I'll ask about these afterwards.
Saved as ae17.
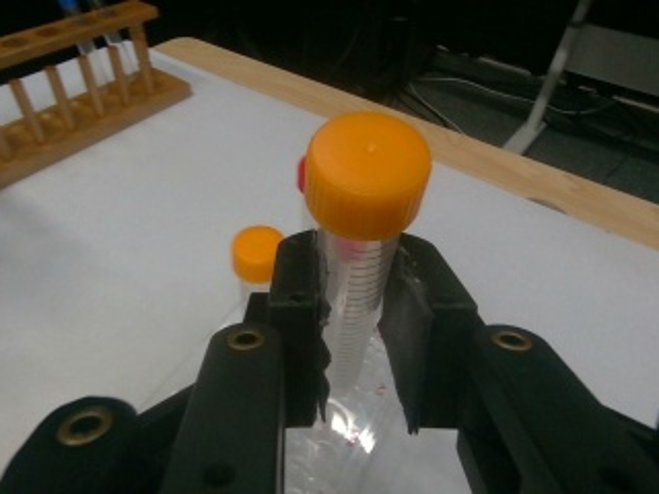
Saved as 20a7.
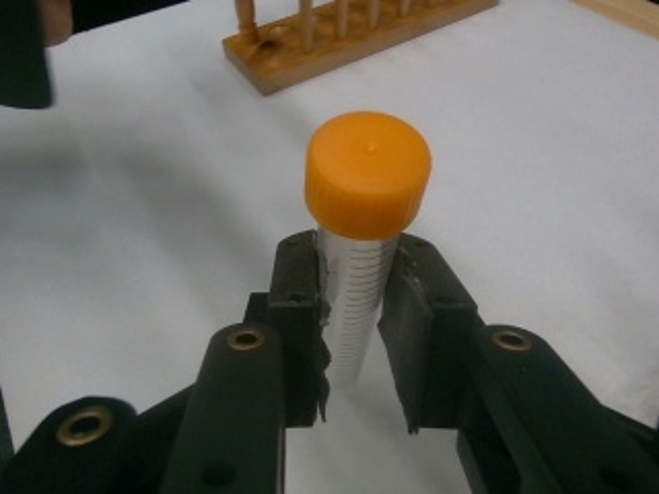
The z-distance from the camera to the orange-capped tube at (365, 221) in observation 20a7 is six centimetres.
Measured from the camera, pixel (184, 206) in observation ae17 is thirty-six centimetres away.
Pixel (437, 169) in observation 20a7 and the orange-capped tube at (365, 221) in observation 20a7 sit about twenty-three centimetres from each other.
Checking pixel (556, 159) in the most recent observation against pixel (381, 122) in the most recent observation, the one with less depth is pixel (381, 122) in the most recent observation.
